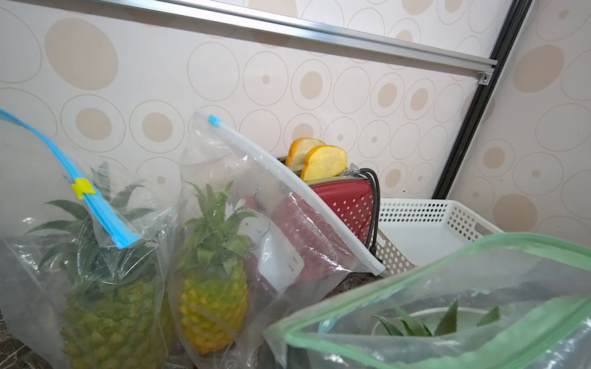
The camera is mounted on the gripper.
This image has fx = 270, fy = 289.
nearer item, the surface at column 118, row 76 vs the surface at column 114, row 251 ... The surface at column 114, row 251.
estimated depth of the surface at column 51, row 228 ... 23 cm.
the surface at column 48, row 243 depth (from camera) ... 22 cm.
